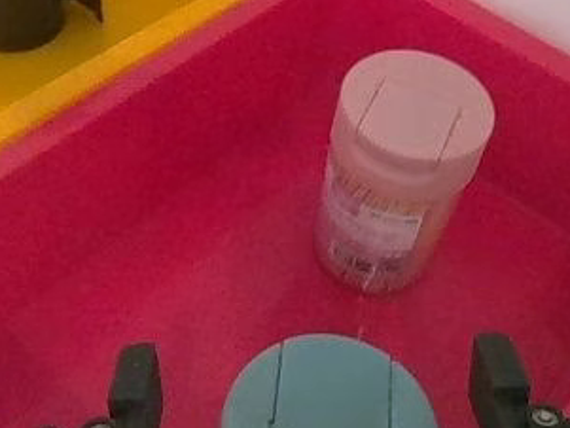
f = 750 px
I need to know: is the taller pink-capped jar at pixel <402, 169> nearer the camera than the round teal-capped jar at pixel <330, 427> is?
No.
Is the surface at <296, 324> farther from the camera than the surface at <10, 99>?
No.
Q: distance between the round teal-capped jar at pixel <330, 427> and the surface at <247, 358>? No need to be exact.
~10 centimetres.
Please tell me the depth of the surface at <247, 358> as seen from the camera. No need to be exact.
~27 centimetres.
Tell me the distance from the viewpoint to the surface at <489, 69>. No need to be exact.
~29 centimetres.
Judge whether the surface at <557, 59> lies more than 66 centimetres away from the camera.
No.
